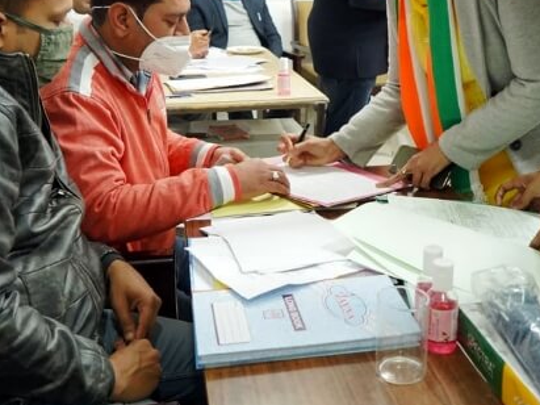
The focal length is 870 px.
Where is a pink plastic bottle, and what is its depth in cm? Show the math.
Location: (442, 309)
Endpoints: (442, 258), (442, 354)
Apparent span = 354 - 258 = 96 px
Physical span ≈ 12.1 cm
Distance from the camera = focal length · physical span / apparent span = 870 · 12.1 / 96 = 109.7 cm
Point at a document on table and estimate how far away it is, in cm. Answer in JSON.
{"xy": [455, 243], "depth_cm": 132.6}
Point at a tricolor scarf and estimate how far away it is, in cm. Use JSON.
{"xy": [440, 69], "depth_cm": 158.9}
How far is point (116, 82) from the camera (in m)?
1.626
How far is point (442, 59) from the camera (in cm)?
157.8
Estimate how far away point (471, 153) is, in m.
1.532
